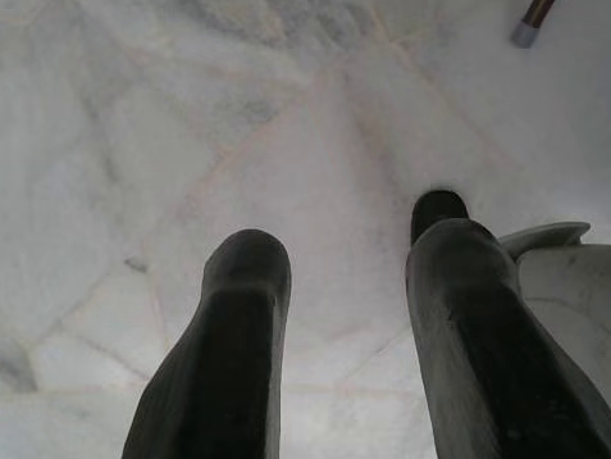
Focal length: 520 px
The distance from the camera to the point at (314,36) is 61.2 centimetres.
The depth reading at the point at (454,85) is 59.6 centimetres.
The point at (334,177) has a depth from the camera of 61.8 centimetres.
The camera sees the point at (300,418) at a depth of 64.4 centimetres.
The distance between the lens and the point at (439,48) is 59.6 centimetres.
